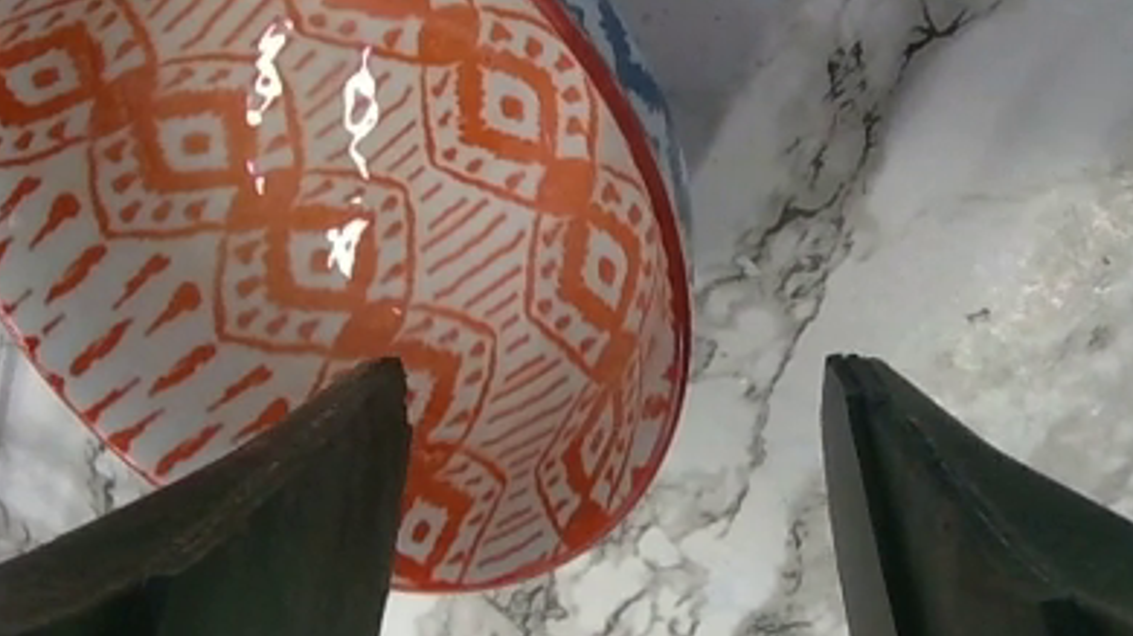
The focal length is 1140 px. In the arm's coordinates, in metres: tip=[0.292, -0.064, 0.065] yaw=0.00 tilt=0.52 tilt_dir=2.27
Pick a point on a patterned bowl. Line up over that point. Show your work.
Patterned bowl: at (280, 111)
Spot straight below the gripper: (639, 359)
Gap right in the image ≈ -0.077 m
Gap up in the image ≈ 0.016 m
Image right, in the arm's axes = (cos(yaw), sin(yaw)) = (cos(0.00), sin(0.00)) = (1.000, 0.000)
Image up, in the arm's axes = (-sin(yaw), cos(yaw)) = (0.000, 1.000)
Move = gap right × image right + gap up × image up = -0.077 × (1.000, 0.000) + 0.016 × (0.000, 1.000) = (-0.077, 0.016) m
Goal = tip + move = (0.292, -0.064) + (-0.077, 0.016) = (0.215, -0.048) m
Length of the move = √((-0.077)² + 0.016²) = 0.079 m
Lined up before moving (within 0.02 m)? 0.079 ≥ 0.02, so no
